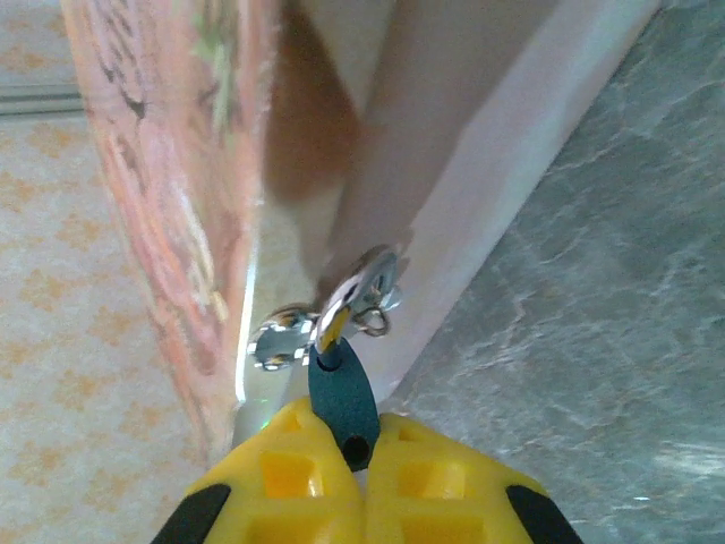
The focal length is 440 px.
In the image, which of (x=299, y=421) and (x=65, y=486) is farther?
(x=65, y=486)

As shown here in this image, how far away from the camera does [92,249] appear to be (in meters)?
0.641

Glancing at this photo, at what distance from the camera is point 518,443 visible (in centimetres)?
15.5

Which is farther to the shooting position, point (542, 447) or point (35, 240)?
point (35, 240)

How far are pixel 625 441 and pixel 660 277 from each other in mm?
49

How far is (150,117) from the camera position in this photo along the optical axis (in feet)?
0.341

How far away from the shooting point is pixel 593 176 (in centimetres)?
10.8

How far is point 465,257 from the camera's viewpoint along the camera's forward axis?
0.435ft

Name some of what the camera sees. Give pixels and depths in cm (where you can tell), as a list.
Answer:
- pink floral tin (169, 170)
- padlock (343, 391): 8.3 cm

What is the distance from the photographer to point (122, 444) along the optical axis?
2.014 feet

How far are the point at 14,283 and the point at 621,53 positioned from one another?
72.6 cm

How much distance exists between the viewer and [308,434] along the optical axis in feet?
0.247

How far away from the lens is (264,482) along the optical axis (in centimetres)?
6.4

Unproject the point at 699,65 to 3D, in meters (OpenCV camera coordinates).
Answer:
(0.065, -0.040, 0.086)

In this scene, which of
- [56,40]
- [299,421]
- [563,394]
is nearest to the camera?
[299,421]

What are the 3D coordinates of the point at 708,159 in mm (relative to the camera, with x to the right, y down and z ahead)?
(69, -22, 89)

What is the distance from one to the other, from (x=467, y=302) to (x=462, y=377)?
3.3 cm

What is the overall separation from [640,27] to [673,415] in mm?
89
